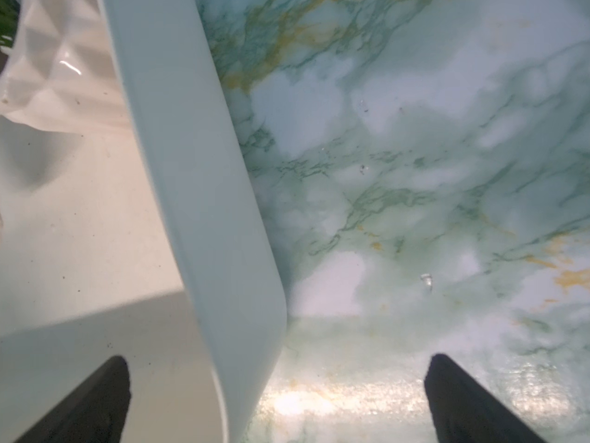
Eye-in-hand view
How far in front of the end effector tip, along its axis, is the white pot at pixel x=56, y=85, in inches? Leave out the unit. 2.4
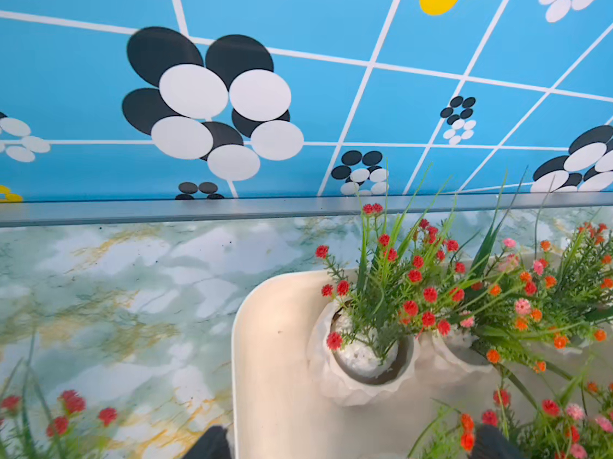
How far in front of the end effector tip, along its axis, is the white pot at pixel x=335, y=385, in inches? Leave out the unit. 6.3
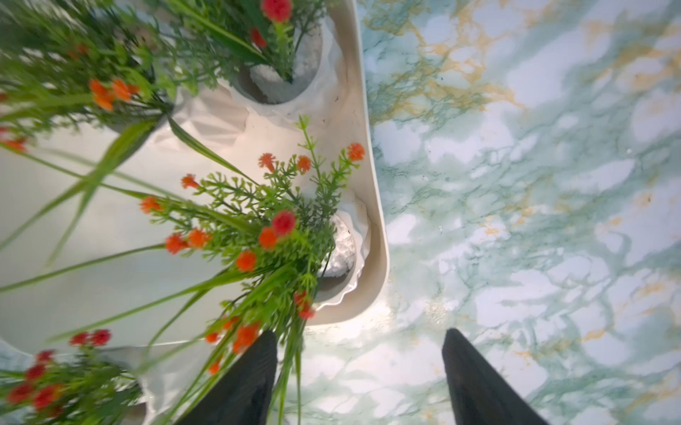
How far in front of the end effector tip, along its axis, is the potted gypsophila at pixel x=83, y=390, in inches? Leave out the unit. 1.9
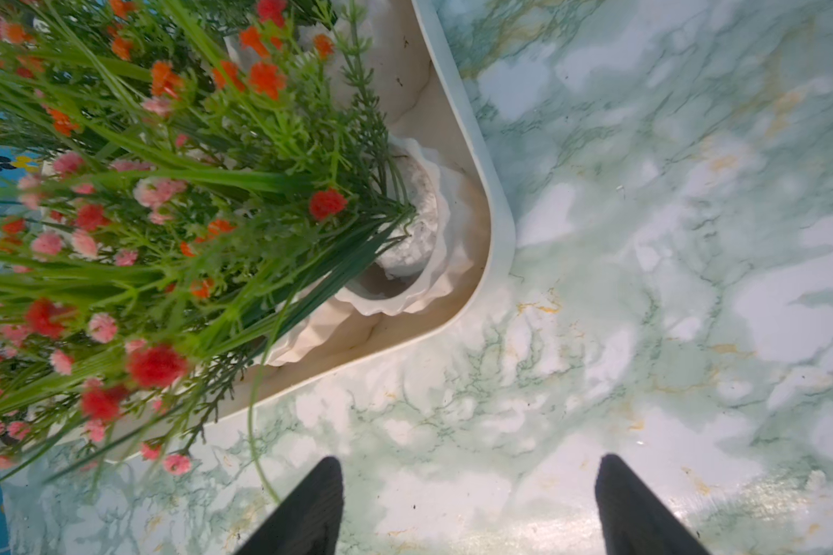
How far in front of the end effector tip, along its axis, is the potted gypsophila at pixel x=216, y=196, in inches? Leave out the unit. 2.1
